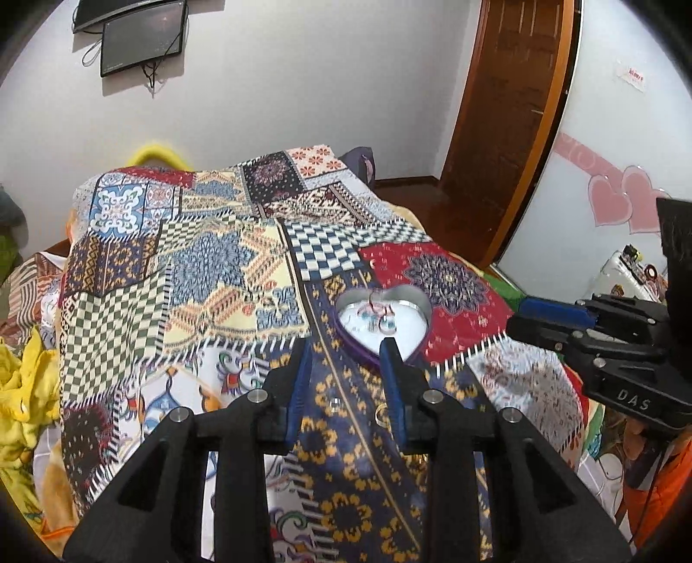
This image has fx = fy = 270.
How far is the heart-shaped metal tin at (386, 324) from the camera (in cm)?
27.0
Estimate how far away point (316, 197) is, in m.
0.607
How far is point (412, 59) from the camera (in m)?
1.240
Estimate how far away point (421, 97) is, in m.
1.491
